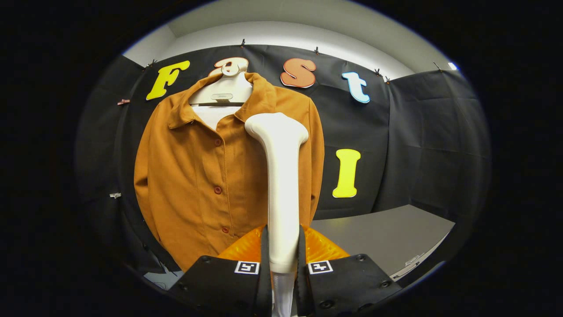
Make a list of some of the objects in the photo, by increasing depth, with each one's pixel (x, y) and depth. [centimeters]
- brown button-up jacket: [200, 188], 22.9 cm
- white clothes hanger: [232, 88], 25.2 cm
- yellow letter: [231, 63], 56.3 cm
- orange letter: [297, 73], 63.9 cm
- blue and white letter: [355, 83], 69.0 cm
- yellow letter: [348, 158], 73.3 cm

